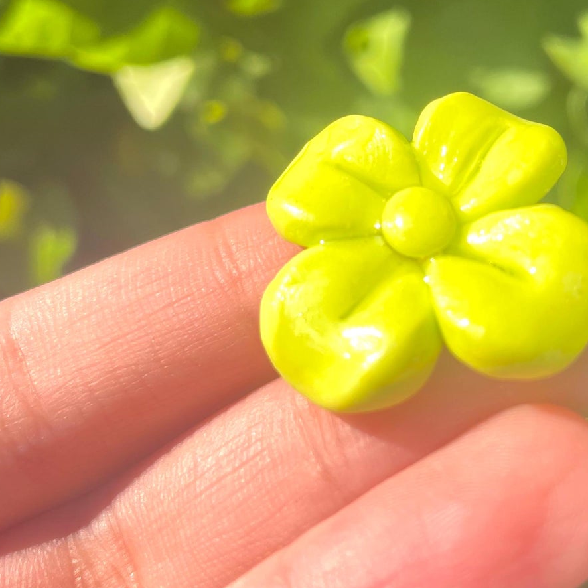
distance from the flower petal at (521, 292) to the yellow-green flower pin at (427, 257) in cm?
=> 1.1cm
Camera-to-round flower center range in cm?
=> 11.9cm
will need to grip the yellow-green flower pin, how wide is it
(Unit: cm)
=> 3.0cm
